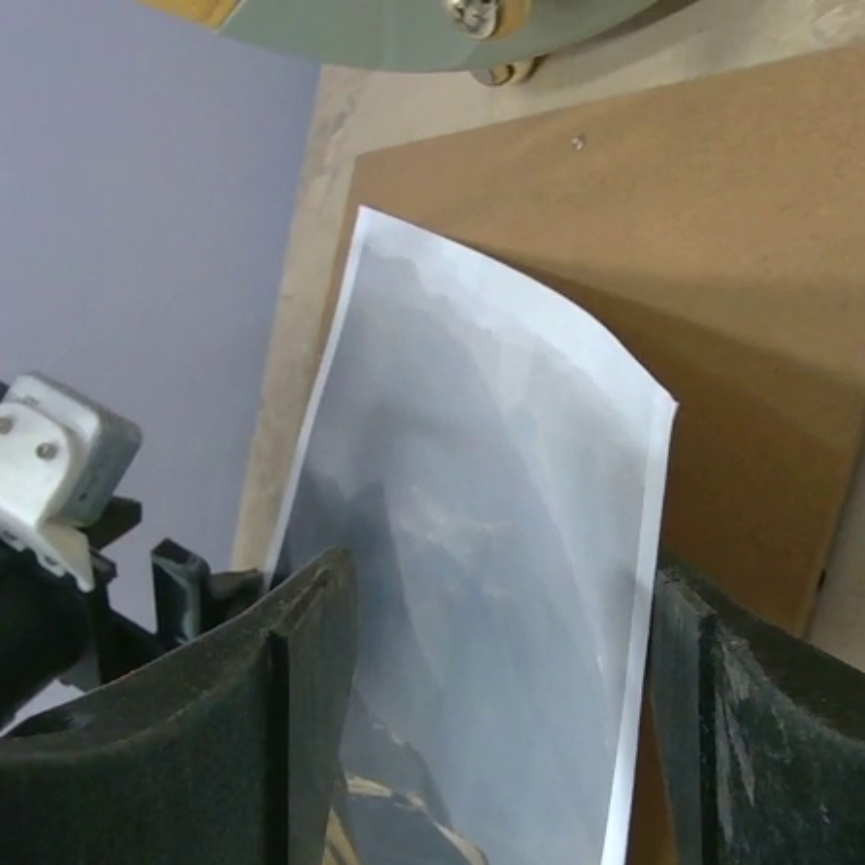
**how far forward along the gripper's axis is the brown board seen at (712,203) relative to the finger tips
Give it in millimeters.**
94 mm

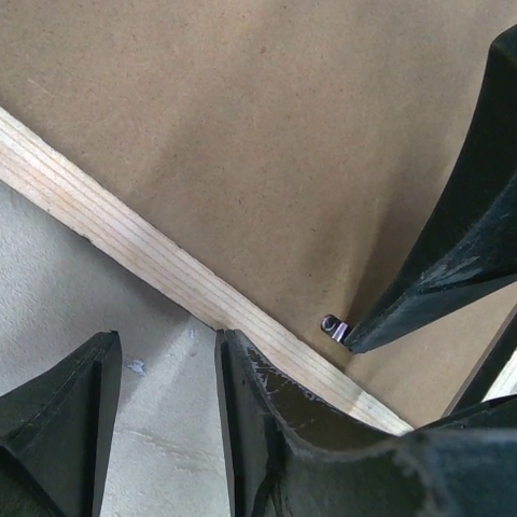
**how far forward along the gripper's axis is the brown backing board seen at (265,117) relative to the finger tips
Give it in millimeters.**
54 mm

